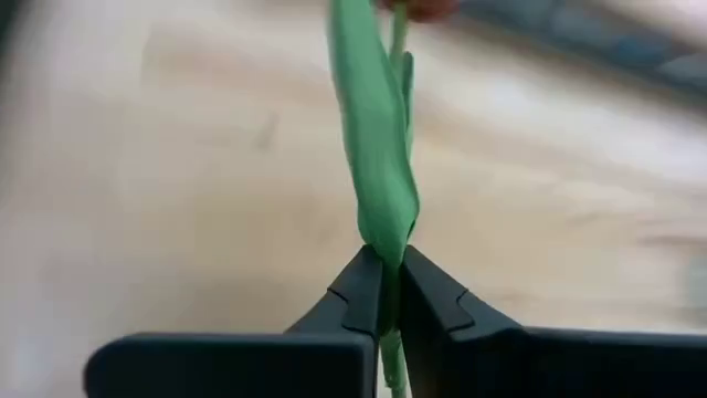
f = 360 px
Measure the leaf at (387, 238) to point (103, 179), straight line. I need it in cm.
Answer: approx. 13.7cm
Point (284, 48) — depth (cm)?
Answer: approx. 19.8cm
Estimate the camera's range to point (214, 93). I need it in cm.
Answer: approx. 18.0cm
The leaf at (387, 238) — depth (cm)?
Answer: approx. 9.5cm
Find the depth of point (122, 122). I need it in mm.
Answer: approx. 164mm
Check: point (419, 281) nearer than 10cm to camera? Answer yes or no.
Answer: yes
